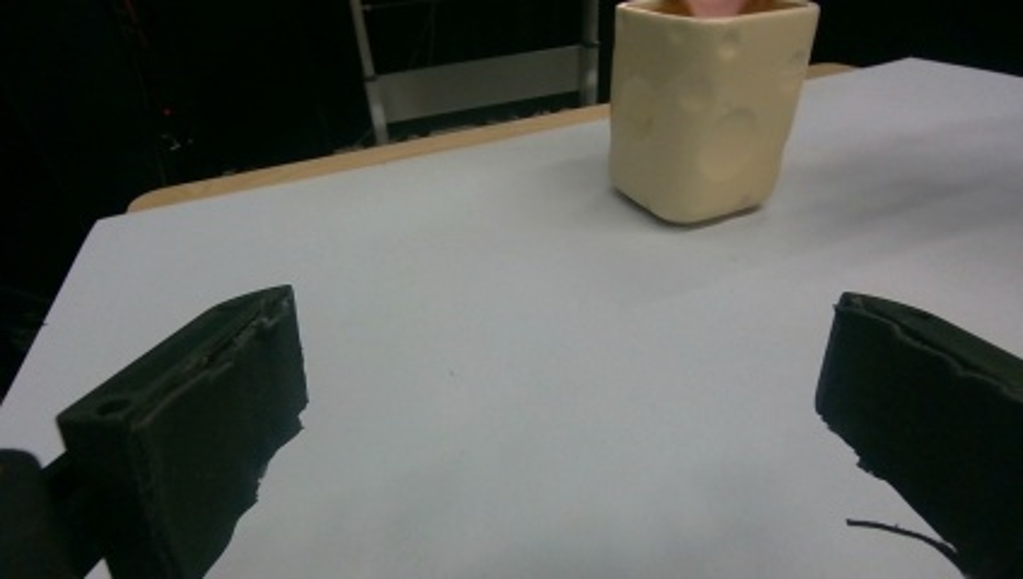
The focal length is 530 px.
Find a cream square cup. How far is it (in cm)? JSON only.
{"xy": [708, 73], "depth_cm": 25.1}
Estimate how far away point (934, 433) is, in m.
0.070
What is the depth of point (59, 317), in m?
0.269
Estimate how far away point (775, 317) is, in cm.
23.9
